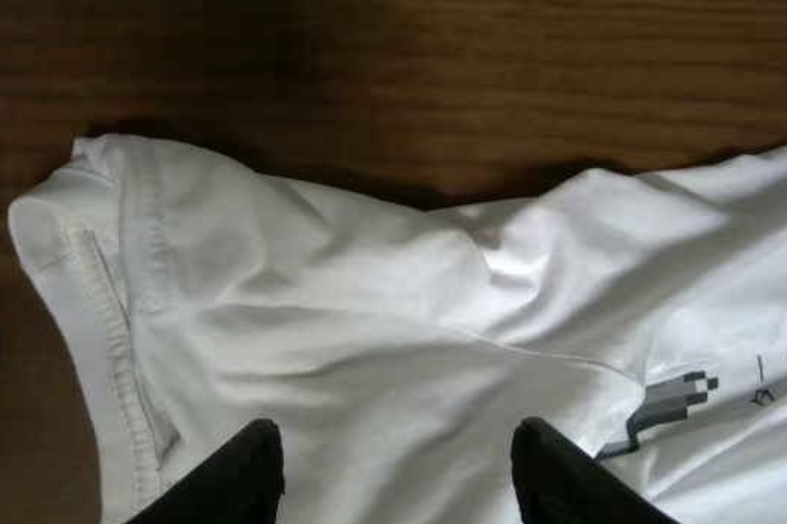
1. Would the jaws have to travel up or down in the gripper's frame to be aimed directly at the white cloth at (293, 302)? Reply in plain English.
For pointing at the white cloth at (293, 302), the required vertical shift in the tool frame is down.
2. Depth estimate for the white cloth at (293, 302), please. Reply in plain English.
The camera is 19.5 cm from the white cloth at (293, 302).
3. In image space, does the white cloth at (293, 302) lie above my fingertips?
Yes.
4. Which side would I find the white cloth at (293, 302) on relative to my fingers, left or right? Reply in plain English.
I'd say left.
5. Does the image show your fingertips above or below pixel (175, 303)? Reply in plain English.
In the image, the fingertips are below pixel (175, 303).
